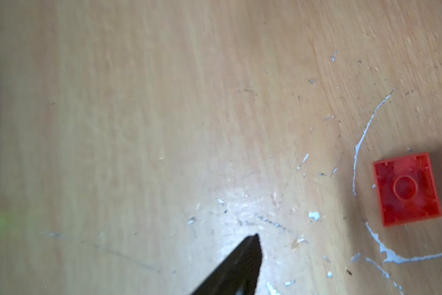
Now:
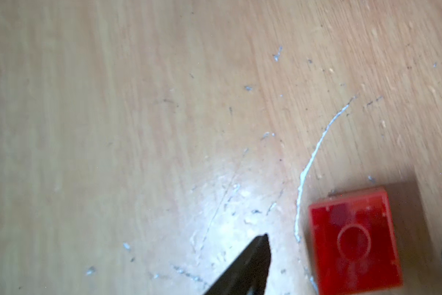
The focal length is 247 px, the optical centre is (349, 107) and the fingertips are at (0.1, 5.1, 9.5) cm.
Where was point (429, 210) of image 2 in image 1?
out of view
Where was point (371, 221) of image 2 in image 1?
[417, 173]
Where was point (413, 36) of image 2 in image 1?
[439, 44]
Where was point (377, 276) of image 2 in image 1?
[423, 210]
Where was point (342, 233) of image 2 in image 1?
[397, 181]
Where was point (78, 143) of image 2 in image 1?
[177, 123]
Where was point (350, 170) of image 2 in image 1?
[393, 143]
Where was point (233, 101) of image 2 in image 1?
[300, 91]
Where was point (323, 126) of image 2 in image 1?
[371, 110]
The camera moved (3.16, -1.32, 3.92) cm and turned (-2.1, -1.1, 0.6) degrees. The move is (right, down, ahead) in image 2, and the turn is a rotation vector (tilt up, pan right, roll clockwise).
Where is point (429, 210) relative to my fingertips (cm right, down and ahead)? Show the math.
Match in image 1: out of view, so can't triangulate
Estimated depth ≈ 11.6 cm
Right of the camera ≈ 3.7 cm
Down from the camera ≈ 4.6 cm
From the fingertips = (right, down, depth) − fingertips = (3.7, 4.6, 11.6) − (0.1, 5.1, 9.5) = (3.6, -0.5, 2.1) cm
Would the fingertips close on that exact spot? no
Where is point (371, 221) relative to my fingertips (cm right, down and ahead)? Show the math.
Match in image 1: (417, 173)
Lens distortion: small
Corrected for the turn = (417, 173) rotated by (2.1, 1.1, -0.6) degrees = (422, 163)
Disparity in y = 163 − 221 = -58 px
Pixels from centre = 163 − 107 = 56 px
Depth = (focal length × move down − pixels from centre × move ahead) / disparity = (247 × (-1.32) − 56 × 3.92) / (-58) = (-326.04 − 219.52) / (-58) = -545.56 / (-58) = 9.4 cm
Right of the camera ≈ 0.8 cm
Down from the camera ≈ 4.1 cm
From the fingertips = (right, down, depth) − fingertips = (0.8, 4.1, 9.4) − (0.1, 5.1, 9.5) = (0.7, -1.0, -0.1) cm
Would the fingertips close on that exact spot? yes
